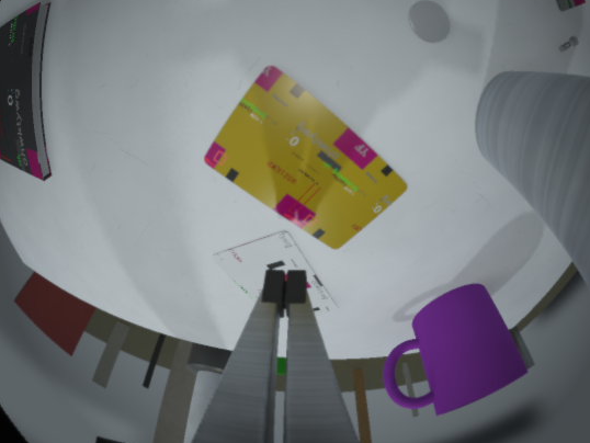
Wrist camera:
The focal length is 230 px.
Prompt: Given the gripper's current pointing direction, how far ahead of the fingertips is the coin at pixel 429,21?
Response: 2.6 cm

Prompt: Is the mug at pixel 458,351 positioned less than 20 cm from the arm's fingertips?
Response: yes

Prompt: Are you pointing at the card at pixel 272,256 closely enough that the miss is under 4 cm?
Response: yes

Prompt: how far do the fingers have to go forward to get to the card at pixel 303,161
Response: 2.6 cm

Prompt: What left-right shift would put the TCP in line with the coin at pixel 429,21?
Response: 6.0 cm to the right

